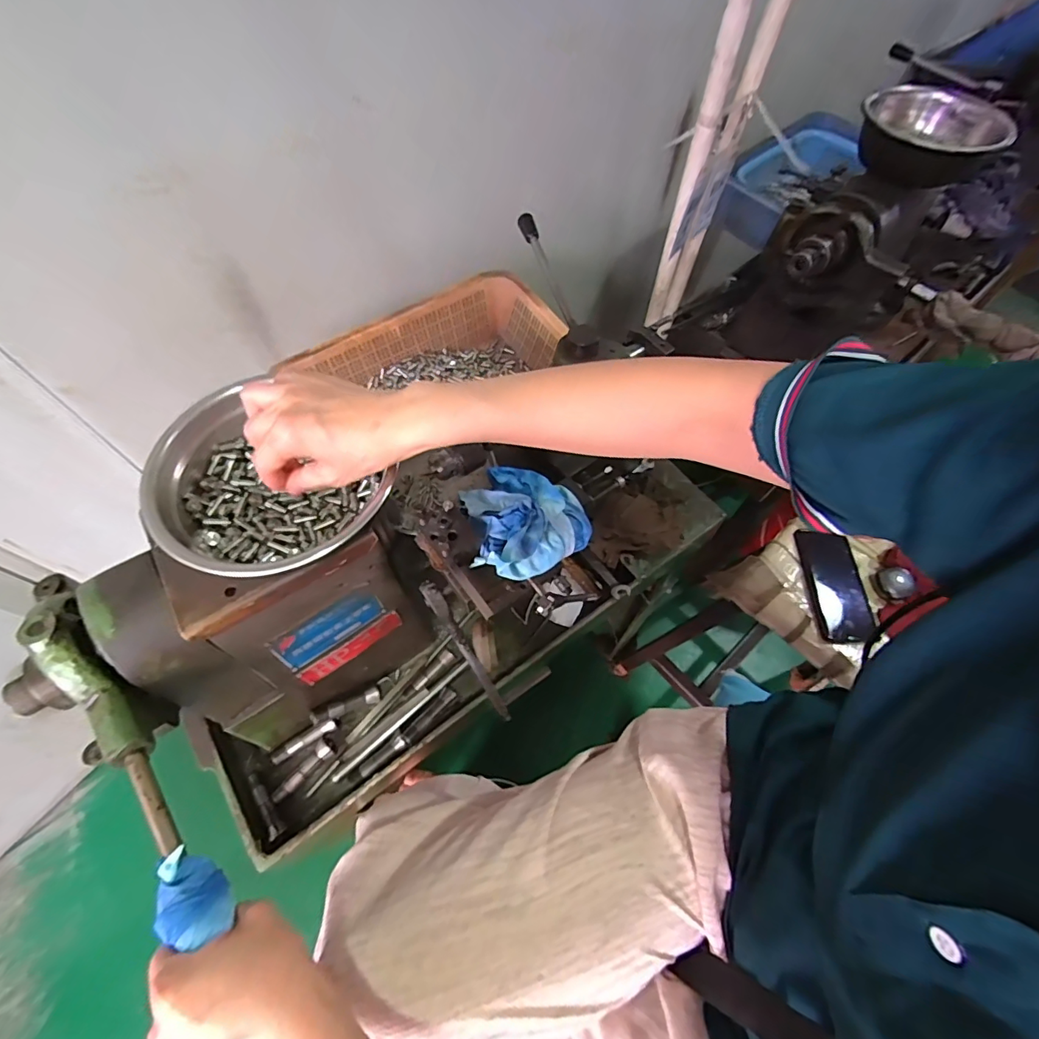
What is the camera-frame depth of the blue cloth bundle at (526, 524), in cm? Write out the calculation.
Edges: (468, 516), (588, 516)
Actual size parallel to the image plane ≈ 11.3 cm
Apparent size = 588 − 468 = 120 px
Focal length ≈ 490 px
Depth = focal length × actual size ÷ apparent size = 490 × 11.3 ÷ 120 = 46.1 cm
